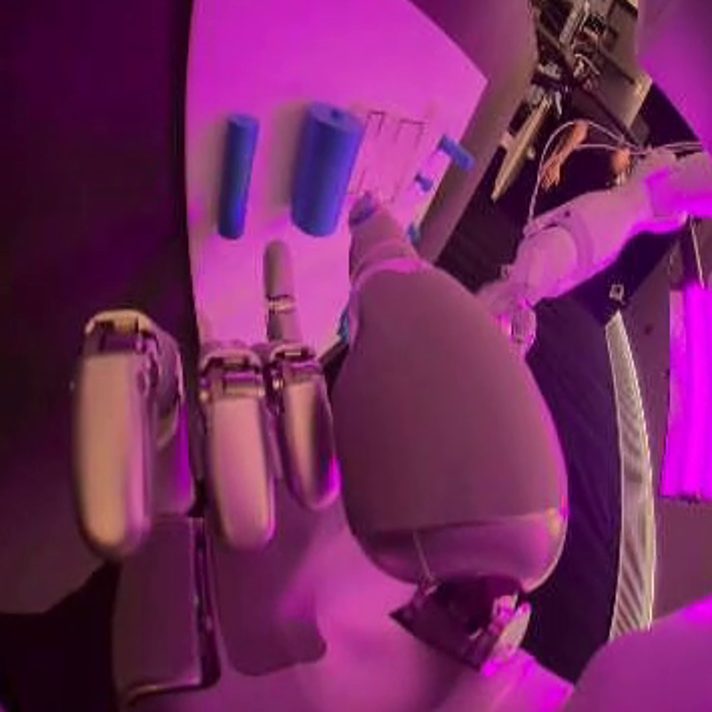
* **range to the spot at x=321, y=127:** 12 centimeters
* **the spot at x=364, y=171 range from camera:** 19 centimeters
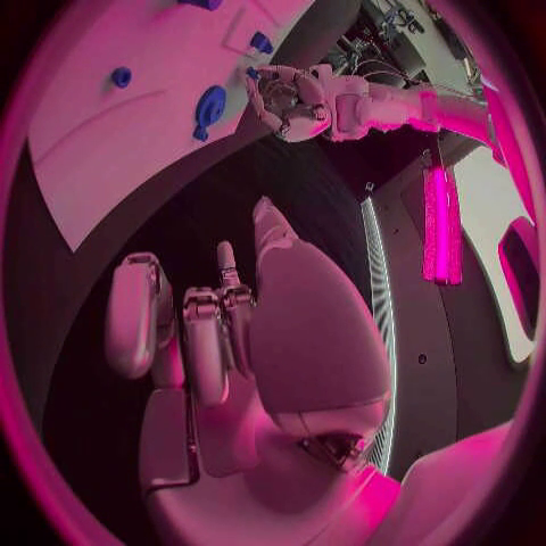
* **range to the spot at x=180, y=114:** 14 centimeters
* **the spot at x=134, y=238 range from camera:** 22 centimeters
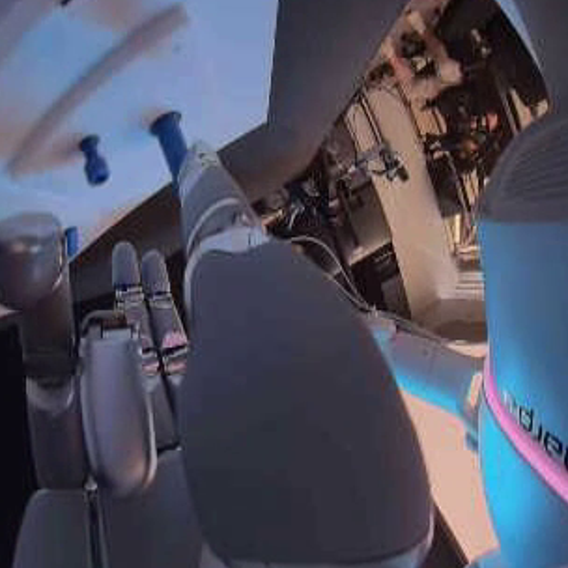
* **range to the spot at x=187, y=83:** 12 centimeters
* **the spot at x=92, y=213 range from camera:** 18 centimeters
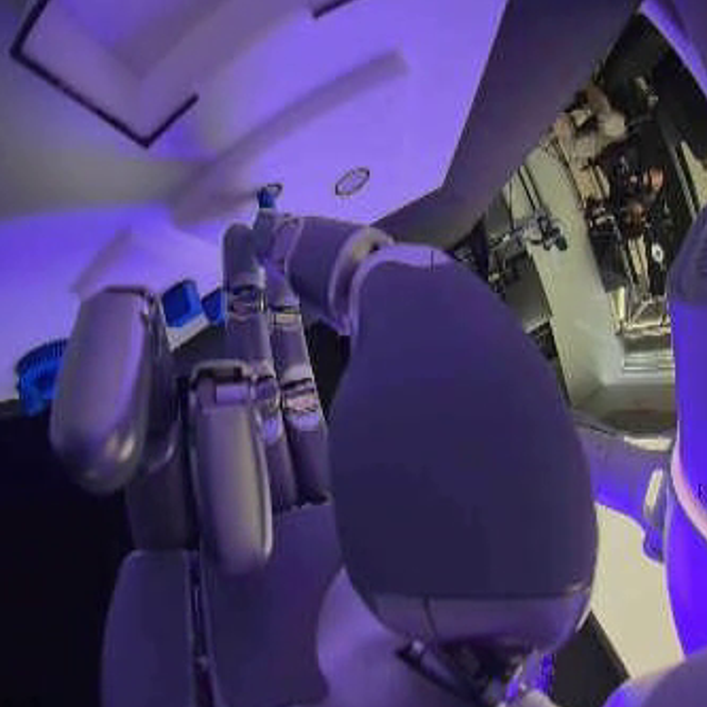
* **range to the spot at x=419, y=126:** 14 centimeters
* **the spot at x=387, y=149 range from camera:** 14 centimeters
